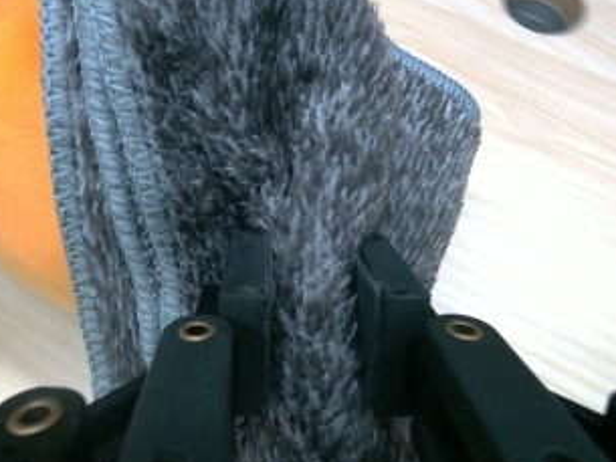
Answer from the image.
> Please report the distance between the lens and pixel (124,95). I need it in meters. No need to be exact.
0.09 m
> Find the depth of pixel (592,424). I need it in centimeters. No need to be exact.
7 cm
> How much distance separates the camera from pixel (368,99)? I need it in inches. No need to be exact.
4 in
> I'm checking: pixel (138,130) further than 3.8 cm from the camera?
Yes
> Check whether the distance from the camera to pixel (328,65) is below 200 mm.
Yes
